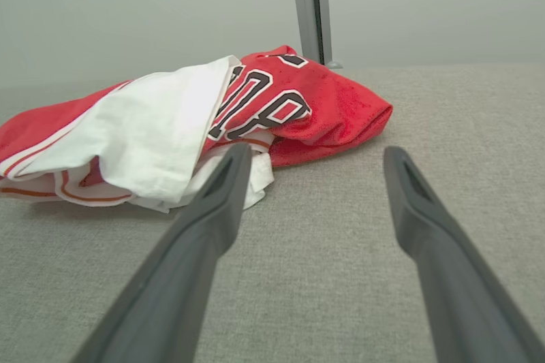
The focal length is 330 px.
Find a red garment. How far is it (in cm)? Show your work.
Pixel: (291, 99)
Opposite edges: (227, 92), (358, 144)
Size in pixels = sqrt((358 - 227)^2 + (144 - 92)^2) = 141 px
Actual size: about 10.5 cm
Distance = focal length * actual size / size in pixels = 330 * 10.5 / 141 = 24.6 cm
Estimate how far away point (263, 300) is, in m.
0.181
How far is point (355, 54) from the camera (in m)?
0.709
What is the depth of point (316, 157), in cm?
25.9
